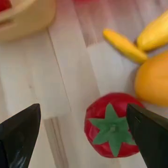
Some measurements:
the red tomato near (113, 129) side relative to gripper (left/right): right
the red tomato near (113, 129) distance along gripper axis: 0.8 inches
